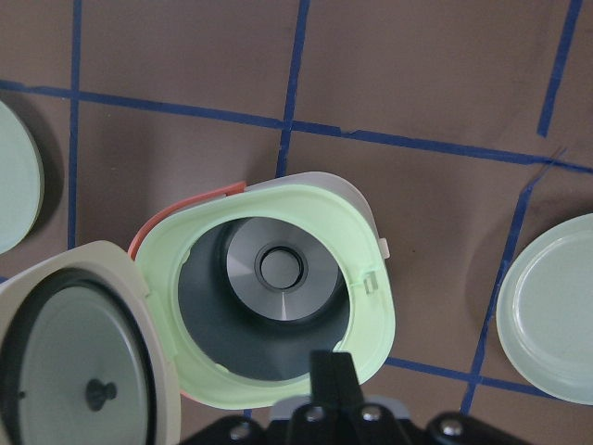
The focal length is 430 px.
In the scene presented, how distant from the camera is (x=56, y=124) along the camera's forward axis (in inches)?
19.04

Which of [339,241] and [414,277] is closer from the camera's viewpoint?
[339,241]

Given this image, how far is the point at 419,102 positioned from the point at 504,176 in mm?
111

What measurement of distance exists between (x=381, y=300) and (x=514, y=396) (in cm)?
28.3

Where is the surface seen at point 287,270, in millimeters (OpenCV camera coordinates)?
(-14, 48, 403)

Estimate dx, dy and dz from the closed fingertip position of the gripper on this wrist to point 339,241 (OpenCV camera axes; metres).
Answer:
(0.014, -0.046, 0.123)

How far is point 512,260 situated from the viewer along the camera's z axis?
0.436m

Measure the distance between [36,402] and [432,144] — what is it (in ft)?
1.232

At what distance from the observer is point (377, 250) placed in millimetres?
293

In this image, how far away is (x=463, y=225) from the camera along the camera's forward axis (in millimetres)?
437

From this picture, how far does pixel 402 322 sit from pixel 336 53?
29.0 centimetres

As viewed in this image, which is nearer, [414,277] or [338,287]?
[338,287]

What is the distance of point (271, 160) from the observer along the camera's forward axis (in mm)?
453

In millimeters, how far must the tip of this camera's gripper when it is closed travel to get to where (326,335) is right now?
230

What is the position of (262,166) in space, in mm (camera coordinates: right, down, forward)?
(-42, -57, 456)

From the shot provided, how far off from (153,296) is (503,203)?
337 millimetres

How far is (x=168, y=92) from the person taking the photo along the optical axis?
17.90 inches

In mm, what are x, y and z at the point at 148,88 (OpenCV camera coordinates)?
(-164, -140, 457)

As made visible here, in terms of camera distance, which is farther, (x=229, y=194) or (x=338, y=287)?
(x=338, y=287)

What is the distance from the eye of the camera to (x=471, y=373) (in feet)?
1.538

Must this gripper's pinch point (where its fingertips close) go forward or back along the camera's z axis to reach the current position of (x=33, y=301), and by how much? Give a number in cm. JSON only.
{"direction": "forward", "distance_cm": 5.6}

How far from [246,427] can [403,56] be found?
0.386 meters

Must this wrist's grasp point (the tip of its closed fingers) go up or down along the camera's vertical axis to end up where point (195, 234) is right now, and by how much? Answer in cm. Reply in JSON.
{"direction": "up", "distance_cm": 5.0}

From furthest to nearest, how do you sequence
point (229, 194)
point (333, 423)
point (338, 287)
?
point (338, 287) > point (229, 194) > point (333, 423)

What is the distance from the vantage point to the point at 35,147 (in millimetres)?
488

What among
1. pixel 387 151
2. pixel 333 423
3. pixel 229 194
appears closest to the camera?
pixel 333 423

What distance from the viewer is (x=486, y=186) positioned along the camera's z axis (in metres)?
0.425
